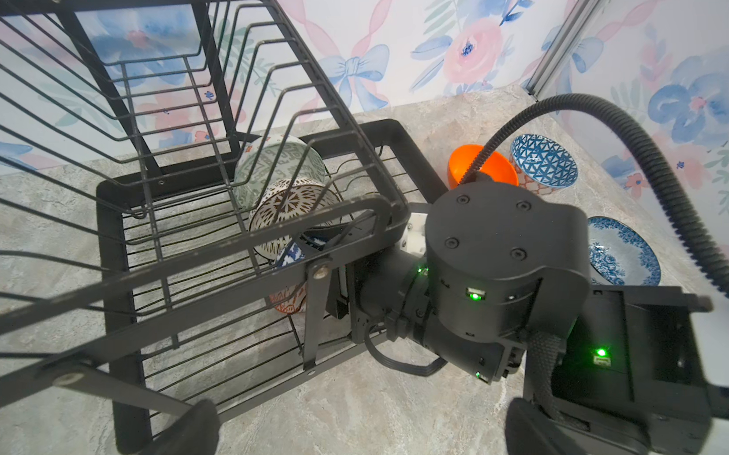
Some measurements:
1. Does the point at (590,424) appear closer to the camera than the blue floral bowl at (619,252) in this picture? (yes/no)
yes
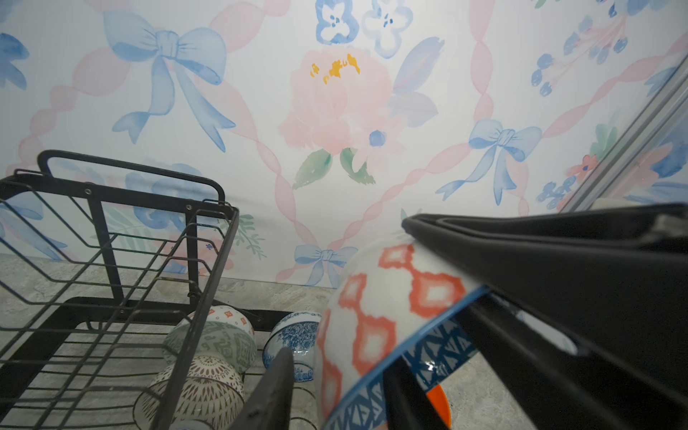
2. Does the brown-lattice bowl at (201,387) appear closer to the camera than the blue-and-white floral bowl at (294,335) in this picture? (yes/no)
yes
